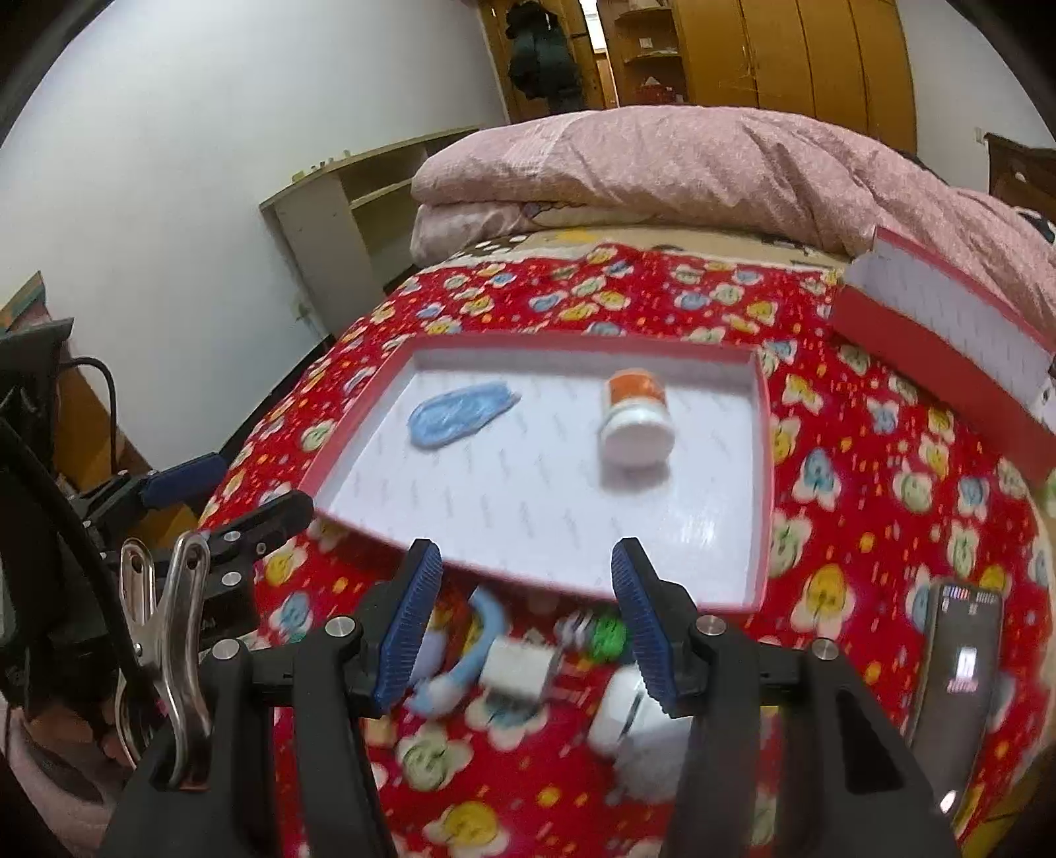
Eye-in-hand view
Point to an orange label. Return JSON.
Answer:
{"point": [635, 386]}
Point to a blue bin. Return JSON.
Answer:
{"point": null}
